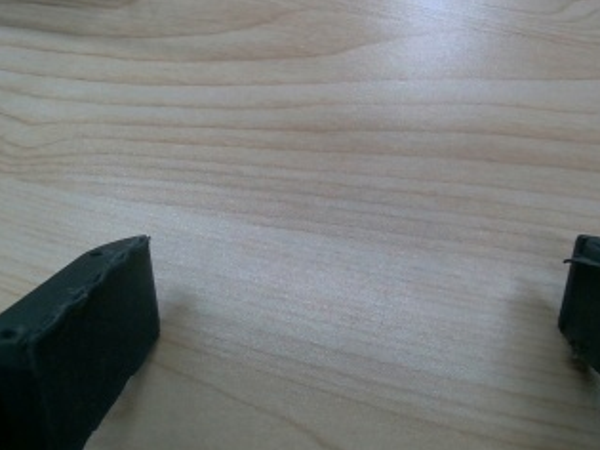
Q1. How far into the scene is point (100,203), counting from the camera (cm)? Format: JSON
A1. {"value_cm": 11.4}

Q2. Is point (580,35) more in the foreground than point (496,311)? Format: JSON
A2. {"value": false}

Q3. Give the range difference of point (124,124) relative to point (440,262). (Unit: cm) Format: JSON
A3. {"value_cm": 2.5}

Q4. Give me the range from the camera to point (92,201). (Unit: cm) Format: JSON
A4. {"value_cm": 11.4}

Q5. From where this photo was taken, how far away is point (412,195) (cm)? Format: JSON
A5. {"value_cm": 11.1}

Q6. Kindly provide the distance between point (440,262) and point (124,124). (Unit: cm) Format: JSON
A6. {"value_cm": 9.9}

